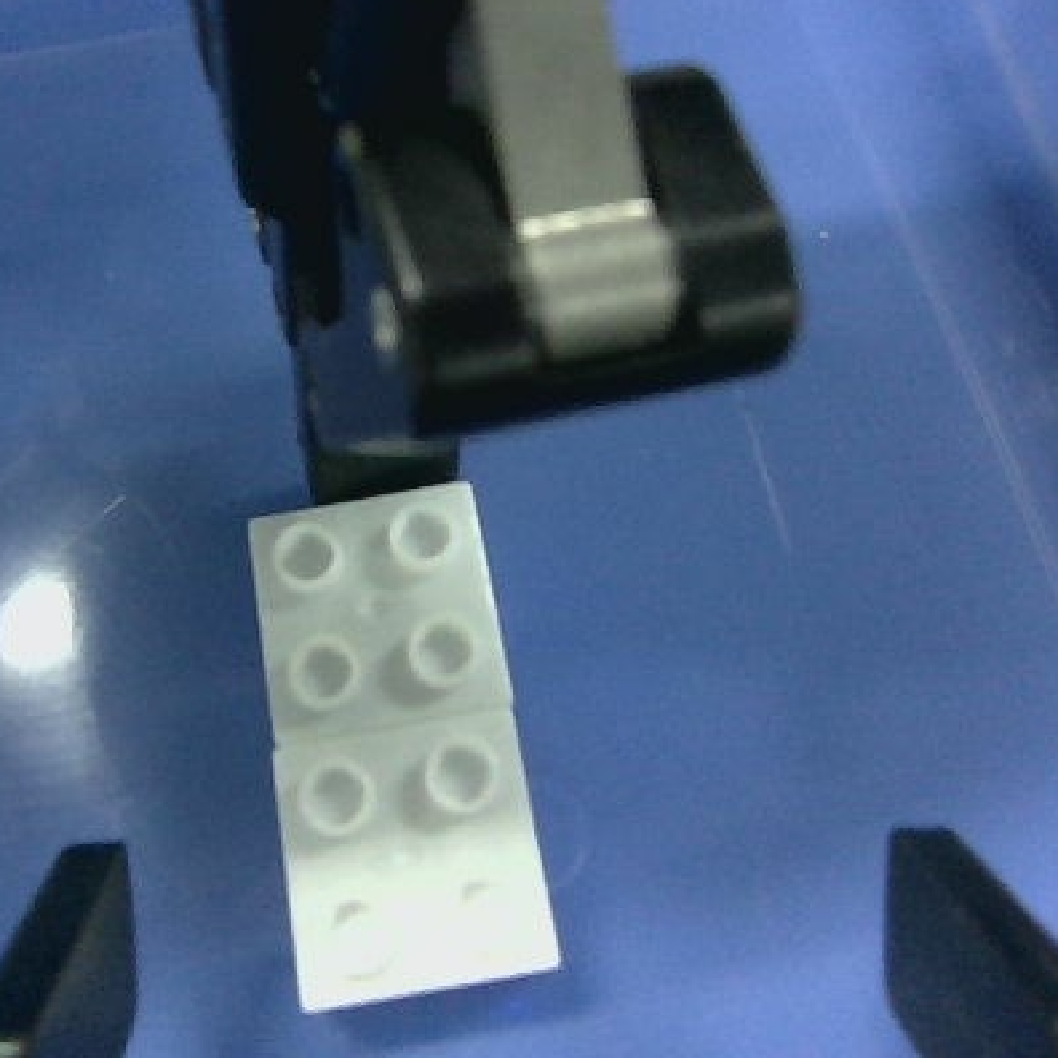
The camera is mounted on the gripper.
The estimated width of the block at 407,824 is 3.1 centimeters.
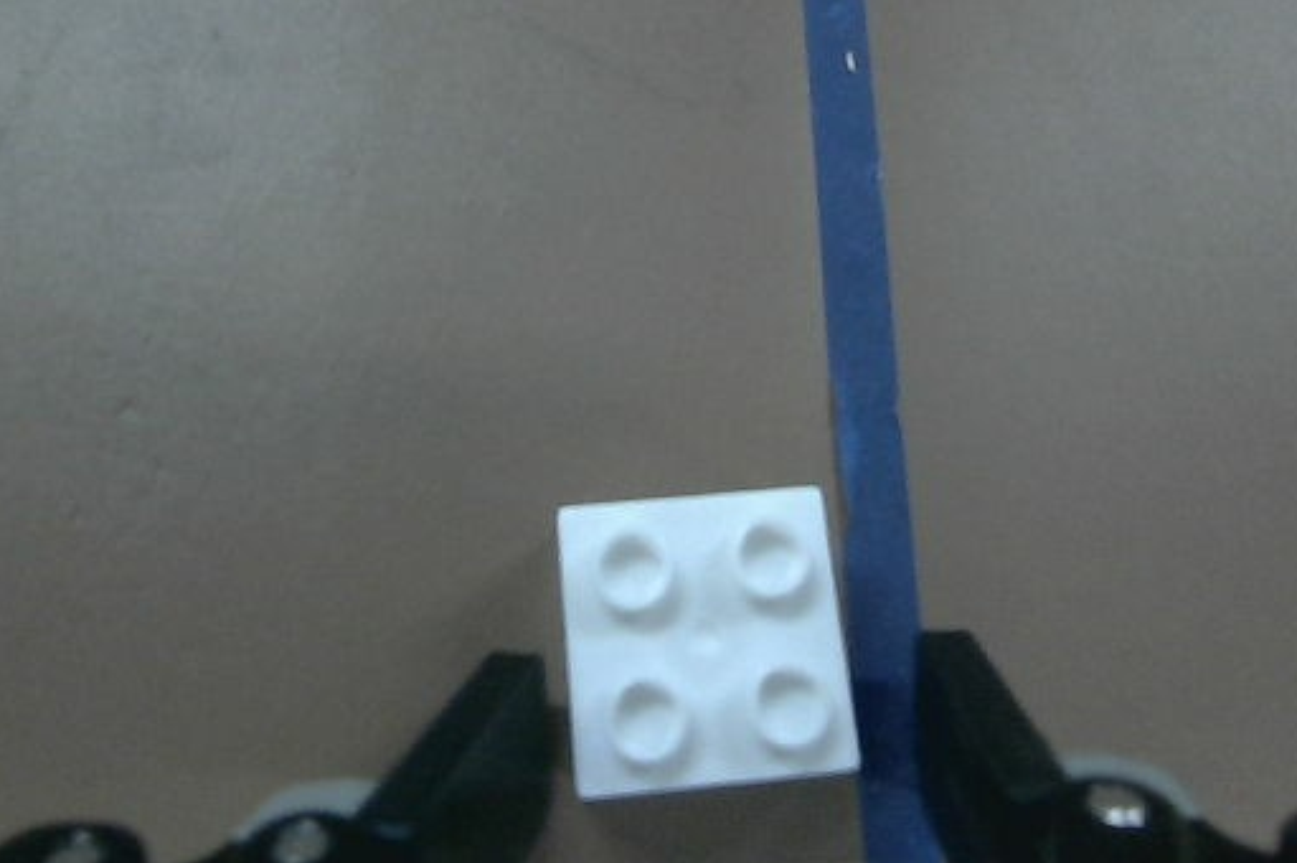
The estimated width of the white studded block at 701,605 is 3.1 centimeters.
